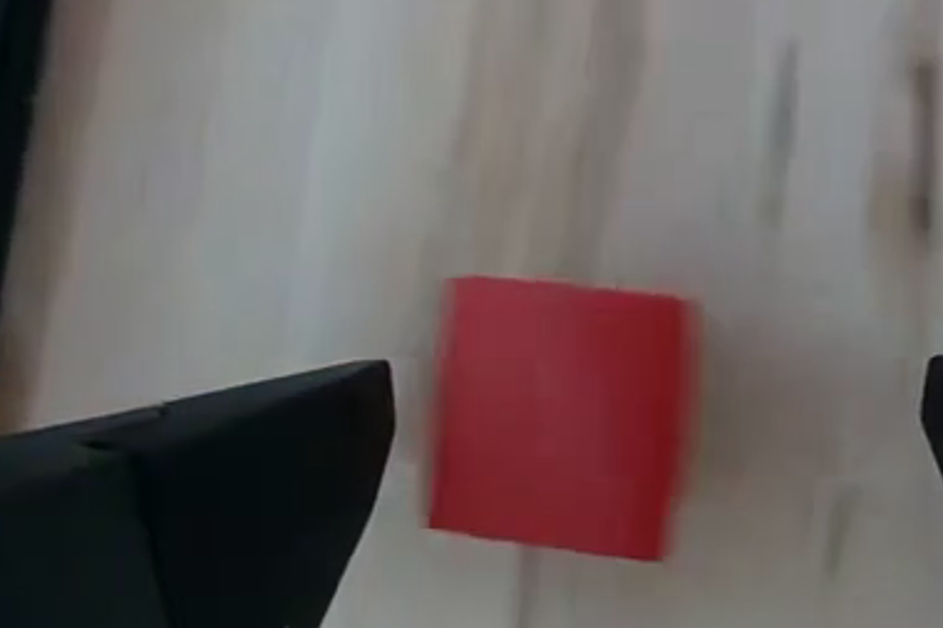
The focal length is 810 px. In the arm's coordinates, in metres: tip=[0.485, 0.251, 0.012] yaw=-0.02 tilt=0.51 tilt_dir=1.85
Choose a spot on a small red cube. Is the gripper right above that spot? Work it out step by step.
Small red cube: at (567, 361)
Spot straight below the gripper: (658, 396)
Offset right in the picture: about -0.009 m
Offset up in the picture: about 0.005 m
Picture right, in the arm's axes = (cos(yaw), sin(yaw)) = (cos(-0.02), sin(-0.02)) = (1.000, -0.020)
Picture up, in the arm's axes = (-sin(yaw), cos(yaw)) = (0.020, 1.000)
Move = offset right * picture right + offset up * picture up = -0.009 * (1.000, -0.020) + 0.005 * (0.020, 1.000) = (-0.009, 0.005) m
New position = tip + move = (0.485, 0.251) + (-0.009, 0.005) = (0.476, 0.256) m
Distance to move = sqrt((-0.009)^2 + 0.005^2) = 0.010 m
Lined up (within 0.02 m)? 0.010 < 0.02, so yes
